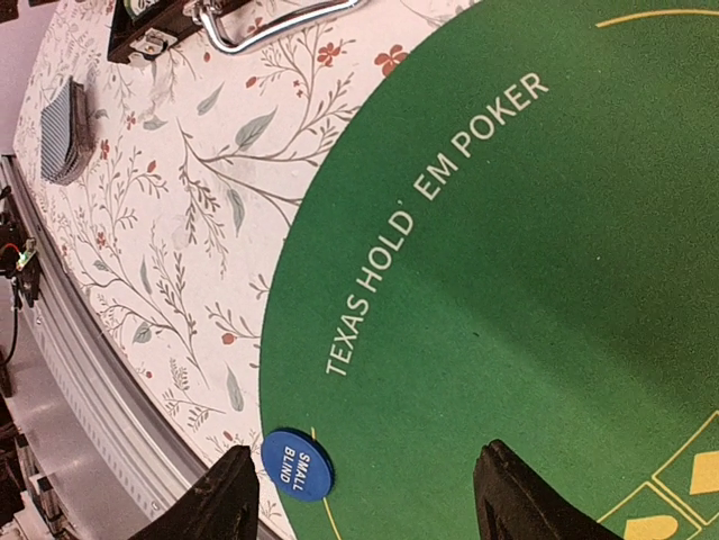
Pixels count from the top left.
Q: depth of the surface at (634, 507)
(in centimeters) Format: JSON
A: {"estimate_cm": 12}
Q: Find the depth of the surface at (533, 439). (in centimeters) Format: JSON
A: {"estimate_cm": 14}
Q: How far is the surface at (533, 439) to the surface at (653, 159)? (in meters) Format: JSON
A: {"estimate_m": 0.13}
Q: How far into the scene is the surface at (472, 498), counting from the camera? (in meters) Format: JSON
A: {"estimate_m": 0.16}
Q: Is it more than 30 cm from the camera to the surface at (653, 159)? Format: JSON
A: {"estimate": false}
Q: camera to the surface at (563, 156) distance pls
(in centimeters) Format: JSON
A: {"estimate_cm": 13}
